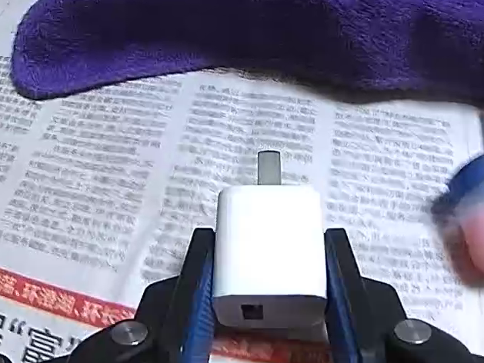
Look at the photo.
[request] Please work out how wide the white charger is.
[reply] roughly 0.024 m
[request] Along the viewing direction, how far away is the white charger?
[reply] roughly 0.099 m
